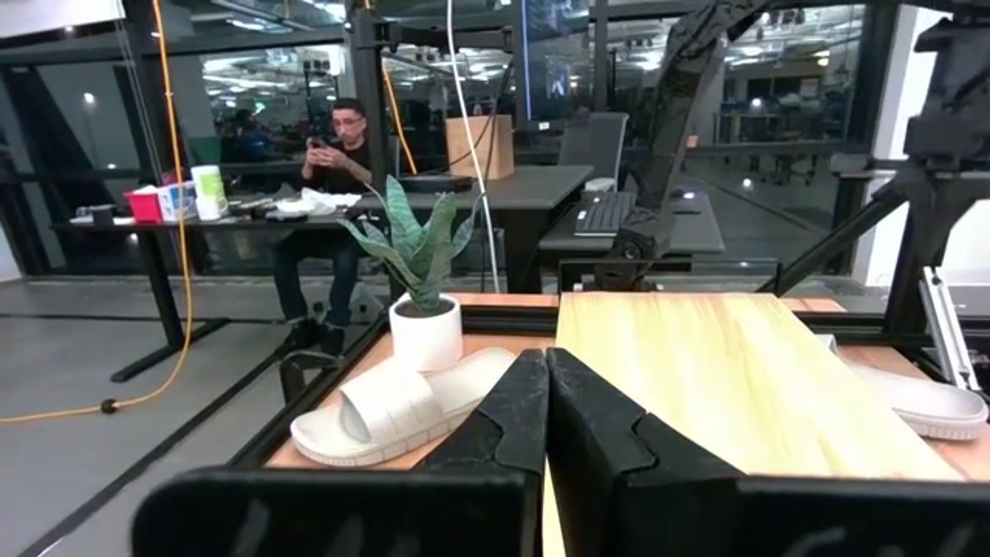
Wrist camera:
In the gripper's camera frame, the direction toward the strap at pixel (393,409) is down.
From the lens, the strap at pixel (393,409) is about 50 cm away.
